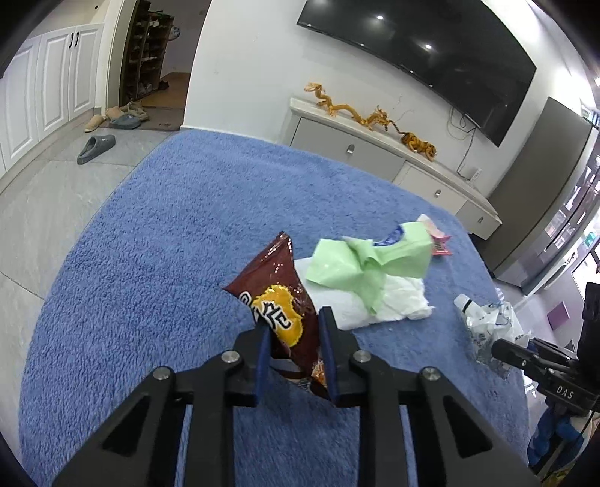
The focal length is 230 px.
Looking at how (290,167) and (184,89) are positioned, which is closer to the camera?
(290,167)

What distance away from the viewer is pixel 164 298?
5.55 inches

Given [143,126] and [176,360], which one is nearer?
[176,360]

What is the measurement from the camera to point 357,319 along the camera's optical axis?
0.554 ft

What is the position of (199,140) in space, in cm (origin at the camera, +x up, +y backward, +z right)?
(16.7, -29.1, -14.5)

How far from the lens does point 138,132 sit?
44.27 inches

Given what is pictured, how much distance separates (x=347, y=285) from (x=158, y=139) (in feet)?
4.937

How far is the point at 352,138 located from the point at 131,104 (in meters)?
1.777

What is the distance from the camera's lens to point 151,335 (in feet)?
0.398

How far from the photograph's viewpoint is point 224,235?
0.637 ft

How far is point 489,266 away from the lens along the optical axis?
4.673 ft

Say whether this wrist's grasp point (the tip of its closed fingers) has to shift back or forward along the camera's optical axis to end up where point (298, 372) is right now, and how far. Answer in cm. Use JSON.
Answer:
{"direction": "back", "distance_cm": 2.4}

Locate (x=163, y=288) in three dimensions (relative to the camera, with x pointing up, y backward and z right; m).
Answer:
(-0.026, -0.145, -0.096)

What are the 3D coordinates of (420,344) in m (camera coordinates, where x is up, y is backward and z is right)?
(-0.087, -0.182, 0.116)

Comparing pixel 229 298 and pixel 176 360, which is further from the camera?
pixel 229 298

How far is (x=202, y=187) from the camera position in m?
0.226

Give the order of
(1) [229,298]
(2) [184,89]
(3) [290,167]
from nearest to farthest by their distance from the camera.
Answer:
(1) [229,298], (3) [290,167], (2) [184,89]

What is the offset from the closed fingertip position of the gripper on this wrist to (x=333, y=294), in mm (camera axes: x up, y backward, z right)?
(2, -43, 28)

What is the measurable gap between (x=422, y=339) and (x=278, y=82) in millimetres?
1284

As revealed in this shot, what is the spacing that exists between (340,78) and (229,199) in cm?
117.5

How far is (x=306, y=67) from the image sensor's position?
0.914 meters

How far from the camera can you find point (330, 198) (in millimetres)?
285

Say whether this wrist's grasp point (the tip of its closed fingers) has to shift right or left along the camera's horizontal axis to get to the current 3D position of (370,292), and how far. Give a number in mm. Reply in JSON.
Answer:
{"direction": "right", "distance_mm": 57}

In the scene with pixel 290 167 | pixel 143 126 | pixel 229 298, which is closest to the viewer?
pixel 229 298

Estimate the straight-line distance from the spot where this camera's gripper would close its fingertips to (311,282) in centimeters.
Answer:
4.9

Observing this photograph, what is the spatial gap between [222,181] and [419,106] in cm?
138.5

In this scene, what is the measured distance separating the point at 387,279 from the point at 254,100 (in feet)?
4.103
